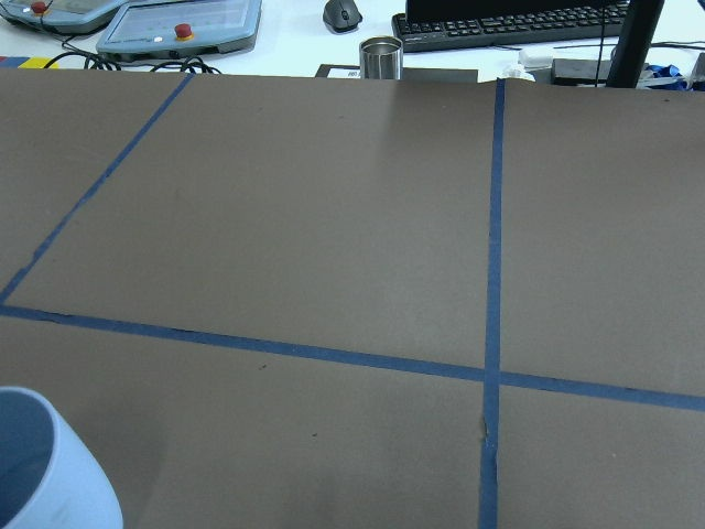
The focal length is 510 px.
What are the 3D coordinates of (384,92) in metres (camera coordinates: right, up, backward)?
(0.038, 0.206, -0.615)

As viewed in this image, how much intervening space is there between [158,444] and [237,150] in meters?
0.33

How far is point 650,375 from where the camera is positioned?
13.44 inches

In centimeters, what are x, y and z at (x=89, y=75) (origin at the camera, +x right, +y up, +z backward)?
(-36.2, 25.7, -69.7)

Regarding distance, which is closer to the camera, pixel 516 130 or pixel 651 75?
pixel 516 130

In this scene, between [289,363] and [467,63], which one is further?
[467,63]

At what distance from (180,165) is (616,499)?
48.1 cm

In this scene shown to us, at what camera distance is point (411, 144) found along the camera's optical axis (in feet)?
1.77

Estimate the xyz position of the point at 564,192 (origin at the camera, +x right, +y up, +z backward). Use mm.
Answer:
(195, 65, -472)

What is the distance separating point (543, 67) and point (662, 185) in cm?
41.4

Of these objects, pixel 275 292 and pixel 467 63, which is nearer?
pixel 275 292

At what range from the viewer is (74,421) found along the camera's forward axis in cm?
34.4

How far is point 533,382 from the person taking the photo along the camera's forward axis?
1.125 feet

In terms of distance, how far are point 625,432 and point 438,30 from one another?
79.3 cm

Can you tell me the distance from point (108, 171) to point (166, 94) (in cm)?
15.9

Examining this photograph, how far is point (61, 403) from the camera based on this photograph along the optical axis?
35.4 centimetres

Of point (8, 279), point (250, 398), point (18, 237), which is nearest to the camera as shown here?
point (250, 398)

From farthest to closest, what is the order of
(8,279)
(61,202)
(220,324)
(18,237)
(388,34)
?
(388,34) > (61,202) > (18,237) > (8,279) > (220,324)

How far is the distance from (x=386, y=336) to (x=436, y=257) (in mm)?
91

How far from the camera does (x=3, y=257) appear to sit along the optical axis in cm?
46.1

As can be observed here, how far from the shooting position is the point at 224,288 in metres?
0.42

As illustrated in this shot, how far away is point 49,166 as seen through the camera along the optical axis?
554mm

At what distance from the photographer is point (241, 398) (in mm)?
348
